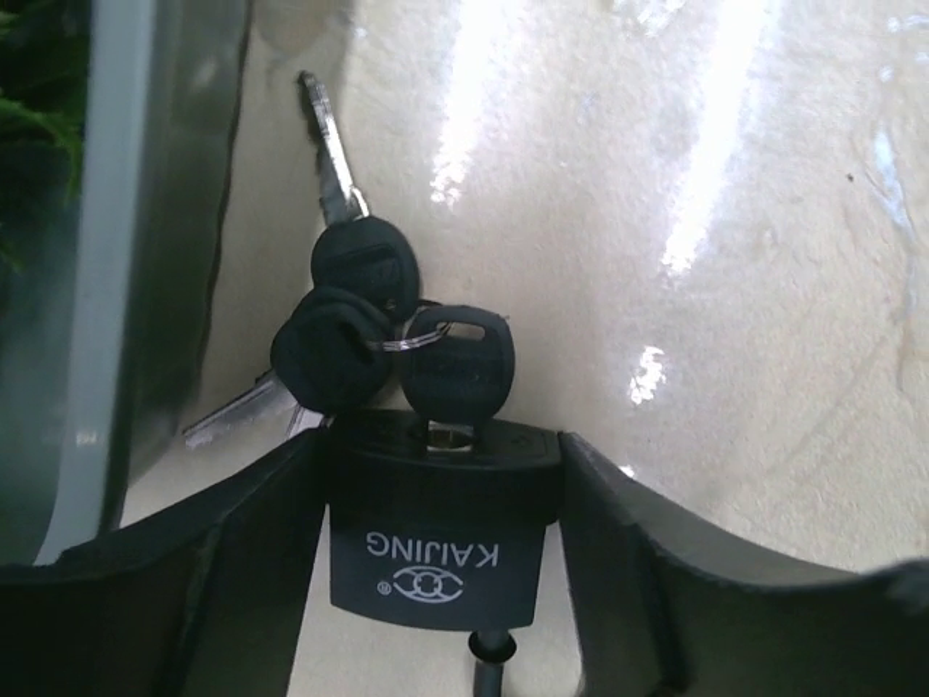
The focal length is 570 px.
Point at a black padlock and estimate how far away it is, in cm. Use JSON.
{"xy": [437, 540], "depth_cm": 12.4}
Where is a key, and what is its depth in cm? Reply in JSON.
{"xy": [456, 381], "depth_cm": 13.1}
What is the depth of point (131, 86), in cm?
8.0
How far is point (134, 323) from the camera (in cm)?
8.9
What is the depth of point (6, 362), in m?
0.154
